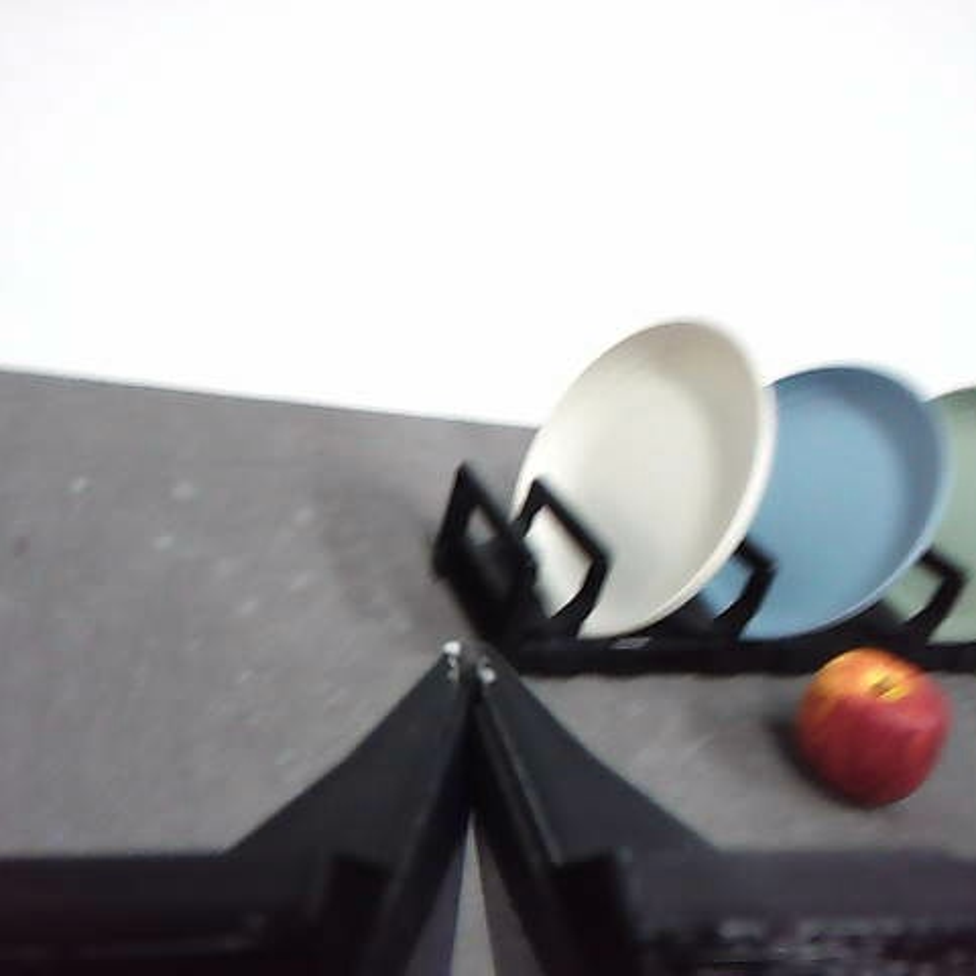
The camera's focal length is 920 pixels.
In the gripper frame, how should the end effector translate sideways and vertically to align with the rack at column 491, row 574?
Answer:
1.3 centimetres right, then 16.3 centimetres down.
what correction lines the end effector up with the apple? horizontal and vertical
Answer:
20.6 centimetres right, then 20.1 centimetres down.
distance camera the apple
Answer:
Approx. 47.1 centimetres.
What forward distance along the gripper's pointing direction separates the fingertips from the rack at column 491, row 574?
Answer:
Approx. 37.2 centimetres.
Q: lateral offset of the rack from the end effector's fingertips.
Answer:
1.3 centimetres right.
